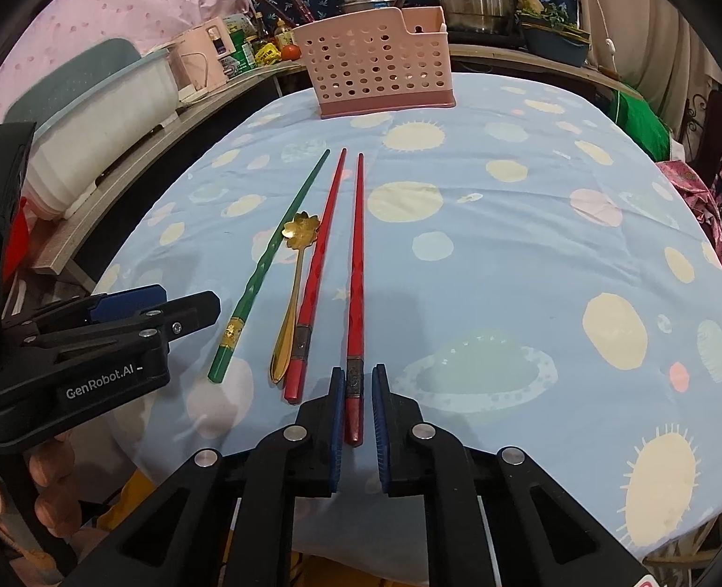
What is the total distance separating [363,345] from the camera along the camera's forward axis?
5.44 inches

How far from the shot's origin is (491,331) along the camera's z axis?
129 mm

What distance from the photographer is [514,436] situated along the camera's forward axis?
3.85 inches

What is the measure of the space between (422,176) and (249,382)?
0.623ft

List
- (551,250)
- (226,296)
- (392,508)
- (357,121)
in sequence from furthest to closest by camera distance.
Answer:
(357,121)
(226,296)
(551,250)
(392,508)

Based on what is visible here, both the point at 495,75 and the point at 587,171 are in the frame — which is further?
the point at 495,75

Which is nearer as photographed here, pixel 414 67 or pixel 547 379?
pixel 547 379

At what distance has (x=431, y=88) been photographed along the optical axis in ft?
0.960

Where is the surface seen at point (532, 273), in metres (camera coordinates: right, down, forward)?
(0.095, -0.012, 0.142)

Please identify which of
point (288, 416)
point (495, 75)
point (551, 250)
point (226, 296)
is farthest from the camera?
point (495, 75)

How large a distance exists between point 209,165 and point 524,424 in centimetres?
45.0

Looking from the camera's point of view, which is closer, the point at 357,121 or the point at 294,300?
the point at 294,300

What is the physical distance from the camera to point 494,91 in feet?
1.101

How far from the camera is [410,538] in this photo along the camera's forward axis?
0.082m

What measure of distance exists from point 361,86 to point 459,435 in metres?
0.382

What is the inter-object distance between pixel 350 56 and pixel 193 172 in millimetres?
272

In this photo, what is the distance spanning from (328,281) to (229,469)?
12.0 cm

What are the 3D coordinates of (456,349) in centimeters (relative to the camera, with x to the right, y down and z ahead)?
(4.4, 2.5, 12.8)

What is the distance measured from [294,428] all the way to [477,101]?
1.370ft

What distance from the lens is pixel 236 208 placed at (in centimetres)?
24.7

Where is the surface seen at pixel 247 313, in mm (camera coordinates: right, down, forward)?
(-68, 12, 166)

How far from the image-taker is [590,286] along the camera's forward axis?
0.128 meters

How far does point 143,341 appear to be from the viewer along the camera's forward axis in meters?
0.081
